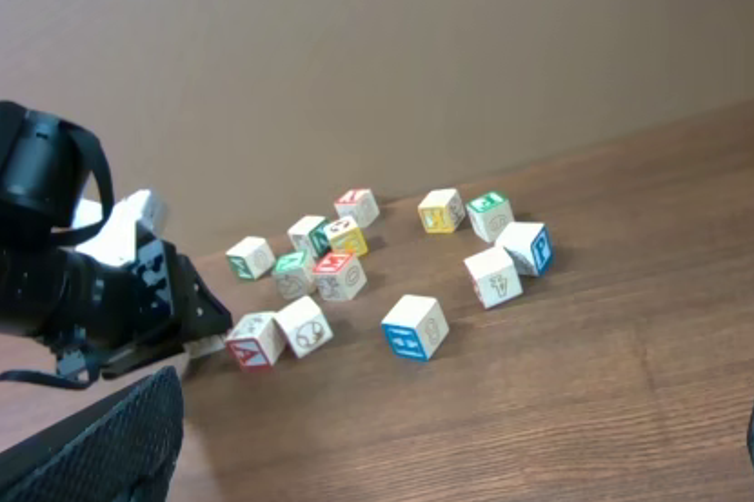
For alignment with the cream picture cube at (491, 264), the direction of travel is right.
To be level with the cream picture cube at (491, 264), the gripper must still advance 11.5 inches.
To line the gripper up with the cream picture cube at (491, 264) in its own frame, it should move 0.6 inches to the right and 6.1 inches down.
